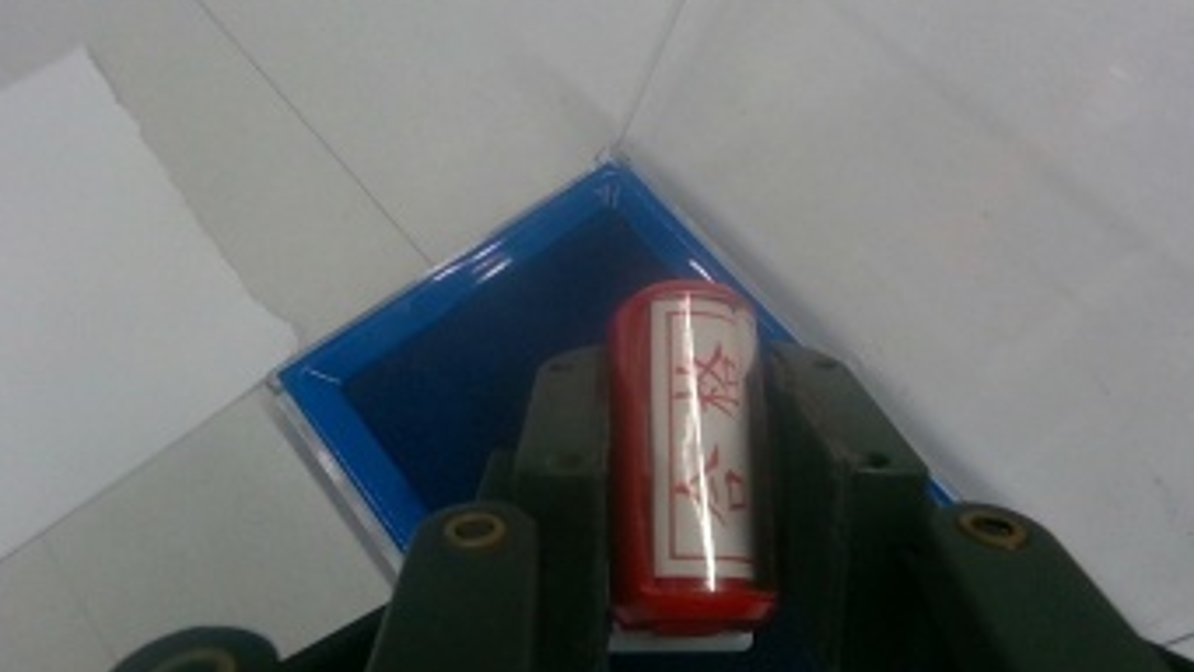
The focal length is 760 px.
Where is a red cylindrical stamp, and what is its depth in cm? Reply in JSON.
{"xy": [684, 334], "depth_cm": 9.4}
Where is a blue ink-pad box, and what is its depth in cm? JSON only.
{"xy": [404, 393], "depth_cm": 14.2}
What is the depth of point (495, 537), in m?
0.069
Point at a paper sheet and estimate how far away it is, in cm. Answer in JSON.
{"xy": [75, 330], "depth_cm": 16.0}
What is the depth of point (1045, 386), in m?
0.168
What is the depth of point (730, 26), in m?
0.206
